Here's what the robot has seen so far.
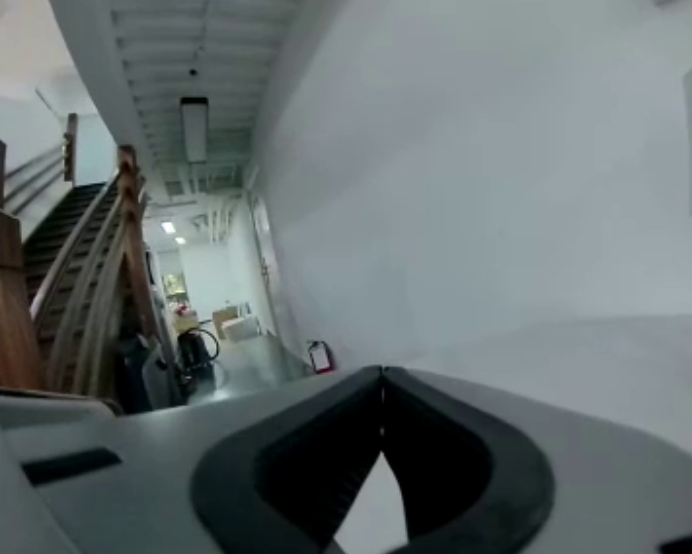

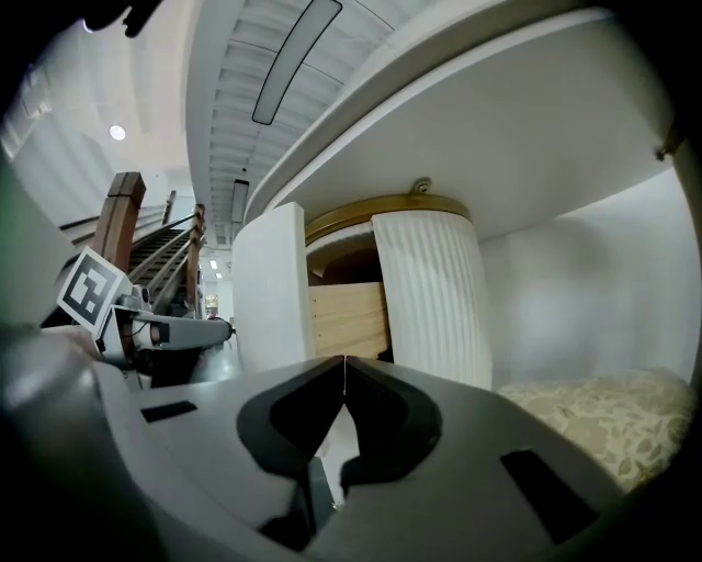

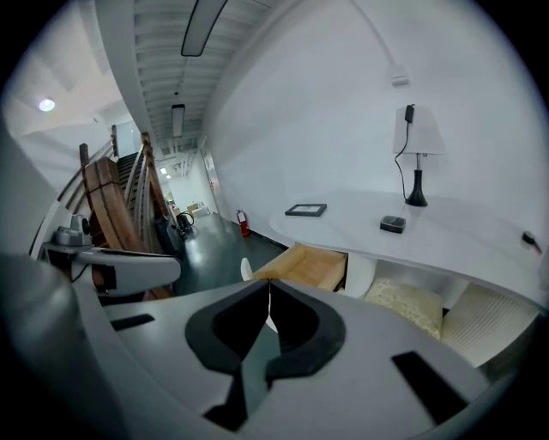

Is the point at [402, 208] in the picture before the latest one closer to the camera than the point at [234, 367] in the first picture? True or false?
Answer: true
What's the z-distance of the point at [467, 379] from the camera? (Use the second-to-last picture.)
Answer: 0.16 meters
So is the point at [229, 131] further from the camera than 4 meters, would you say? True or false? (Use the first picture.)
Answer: false
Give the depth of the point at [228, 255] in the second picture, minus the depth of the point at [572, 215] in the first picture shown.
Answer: 3.79 meters
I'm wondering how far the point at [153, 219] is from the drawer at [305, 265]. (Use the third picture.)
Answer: 2.19 meters
